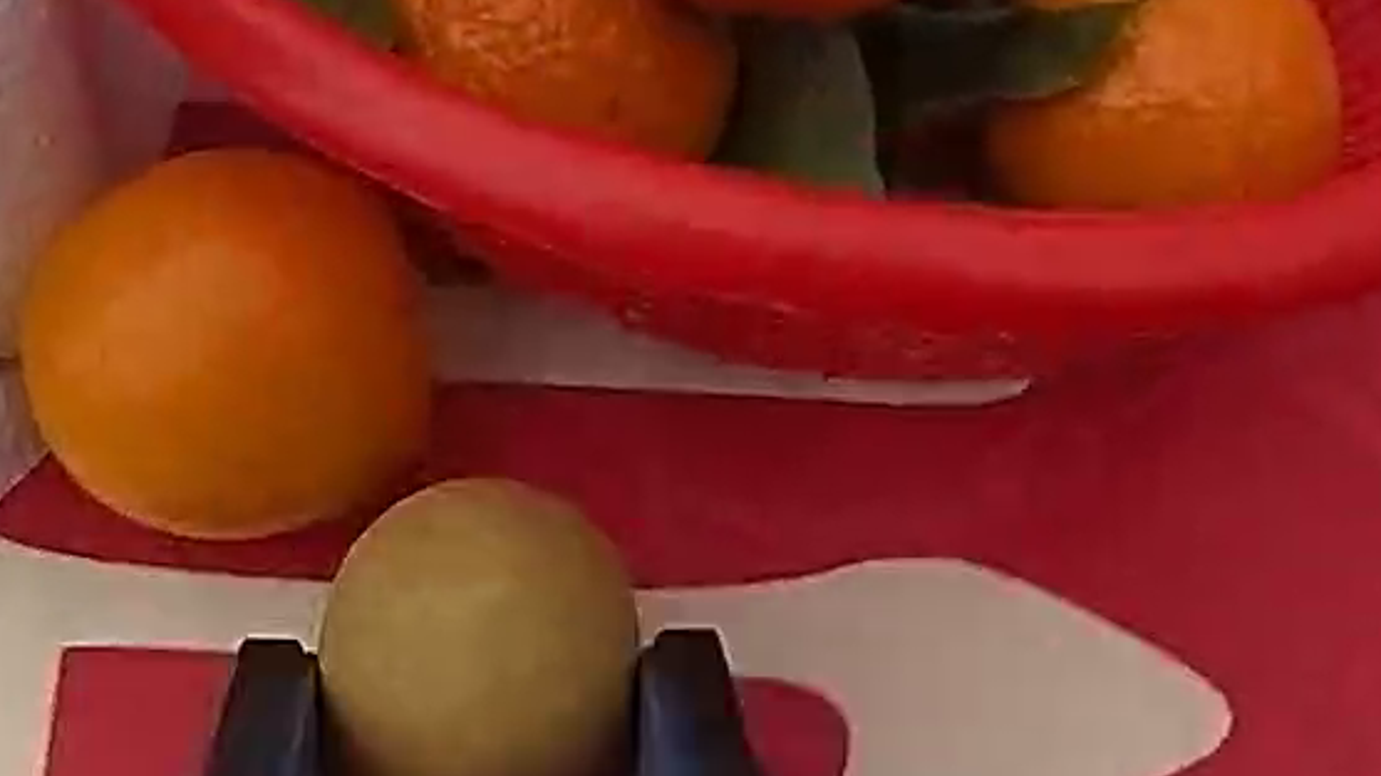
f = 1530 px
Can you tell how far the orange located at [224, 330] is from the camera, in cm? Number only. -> 12.0
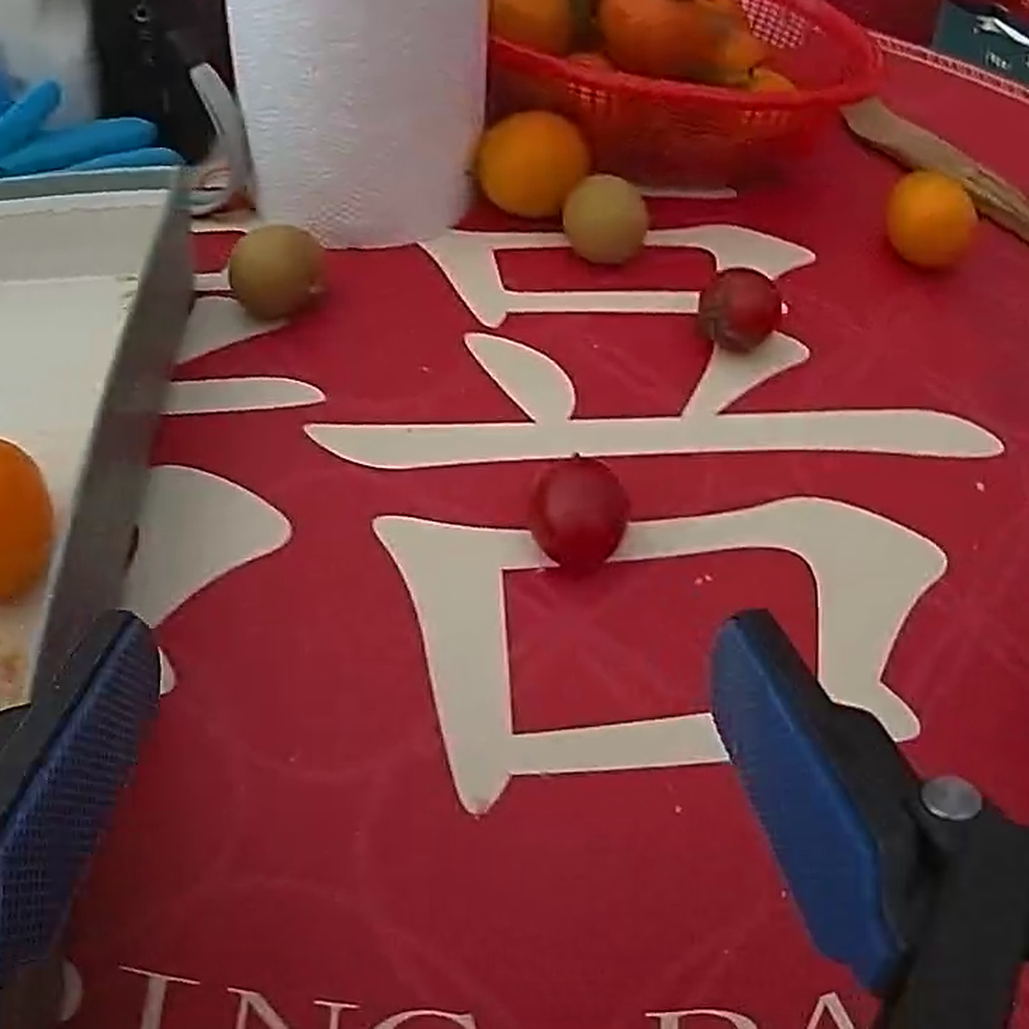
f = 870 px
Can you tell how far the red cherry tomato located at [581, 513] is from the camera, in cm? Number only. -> 17.0
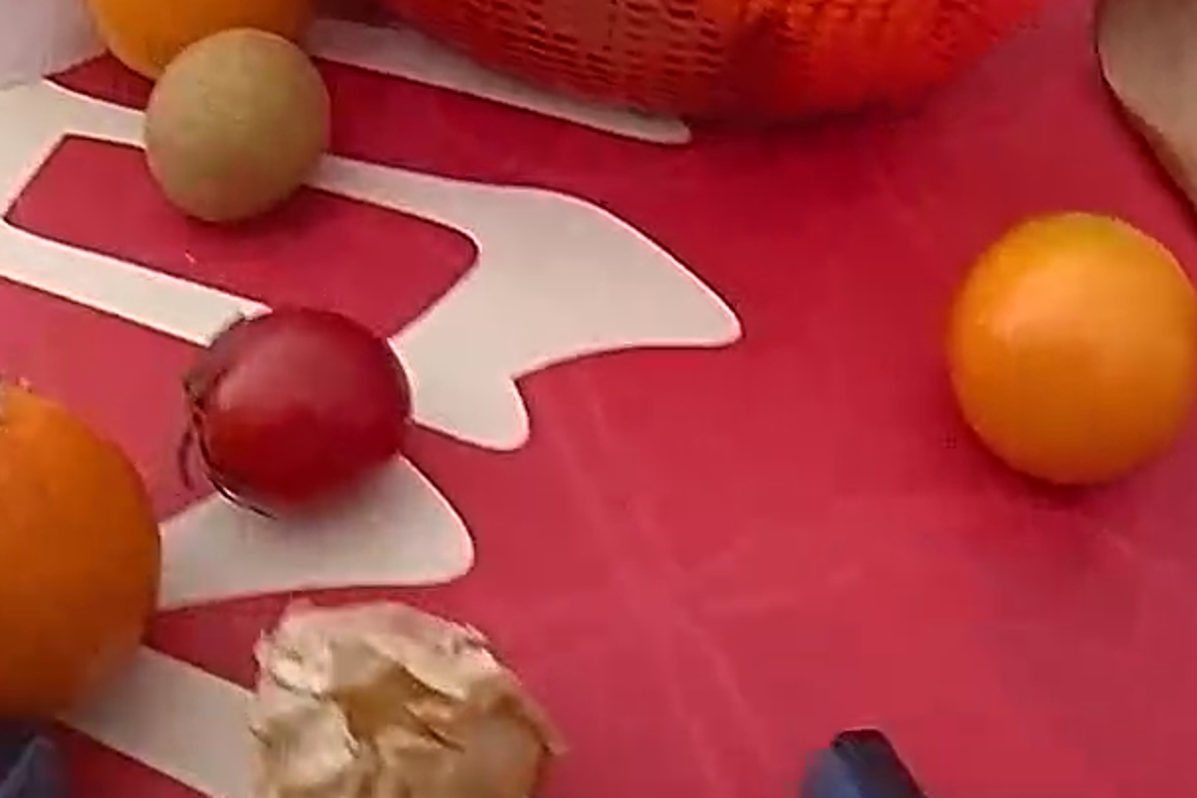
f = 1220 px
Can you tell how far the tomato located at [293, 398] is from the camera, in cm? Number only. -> 12.9
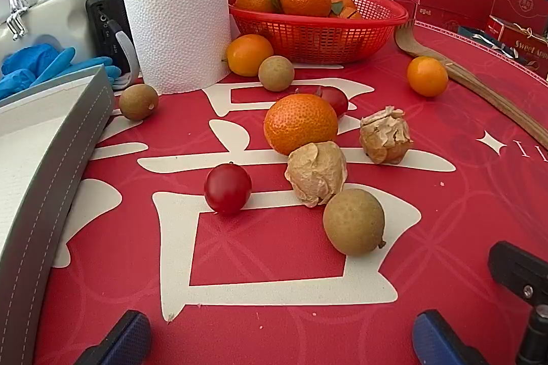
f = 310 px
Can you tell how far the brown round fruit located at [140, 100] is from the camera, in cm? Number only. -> 17.7
